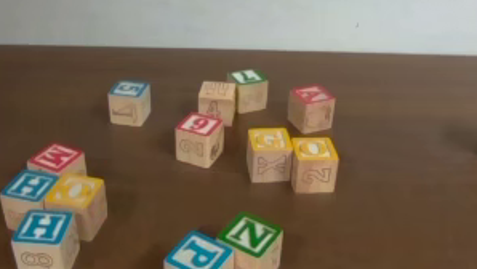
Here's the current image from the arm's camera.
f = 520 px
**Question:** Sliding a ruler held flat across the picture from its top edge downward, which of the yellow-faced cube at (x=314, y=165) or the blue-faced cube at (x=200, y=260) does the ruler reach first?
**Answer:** The yellow-faced cube

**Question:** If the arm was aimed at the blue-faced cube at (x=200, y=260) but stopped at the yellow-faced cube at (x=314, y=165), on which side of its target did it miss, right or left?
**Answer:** Right

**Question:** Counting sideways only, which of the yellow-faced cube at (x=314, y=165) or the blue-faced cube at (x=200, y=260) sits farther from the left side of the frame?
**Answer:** The yellow-faced cube

